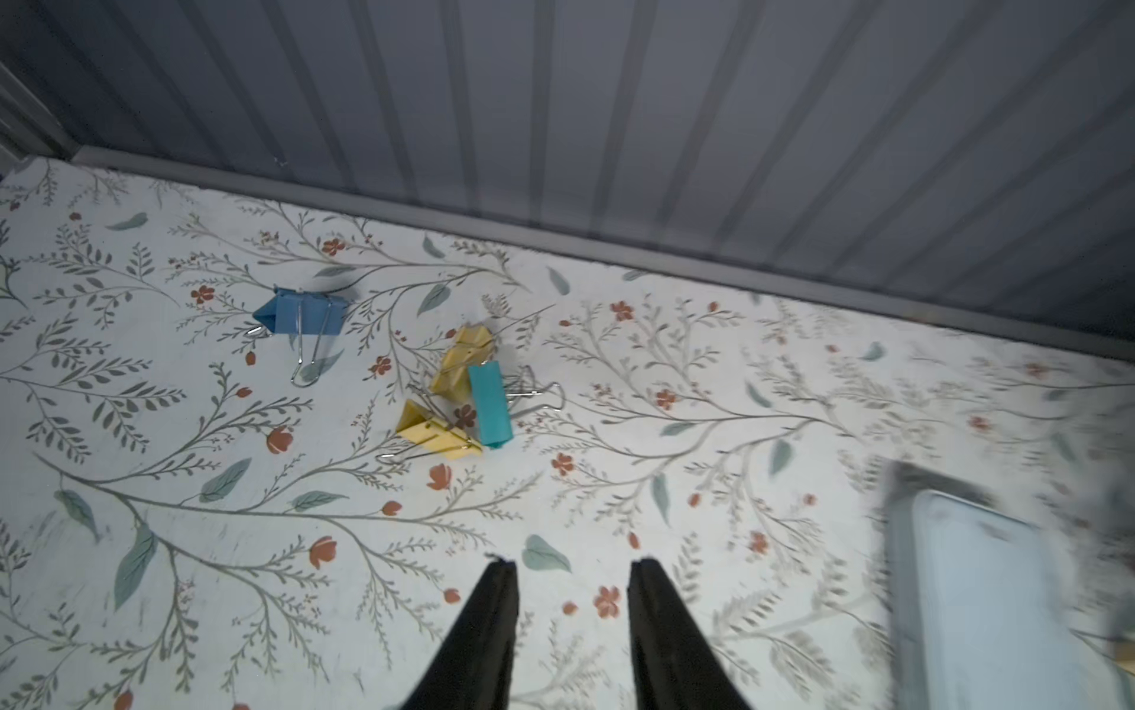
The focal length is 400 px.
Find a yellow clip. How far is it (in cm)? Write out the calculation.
Location: (470, 351)
Edges: (447, 398), (482, 325)
Apparent span = sqrt((482 - 447)^2 + (398 - 325)^2) = 81 px
True span ≈ 5.3 cm
Distance from the camera = focal length * true span / apparent span = 400 * 5.3 / 81 = 26.2 cm
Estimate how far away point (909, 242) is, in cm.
33.6
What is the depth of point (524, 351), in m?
0.300
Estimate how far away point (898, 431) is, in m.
0.308
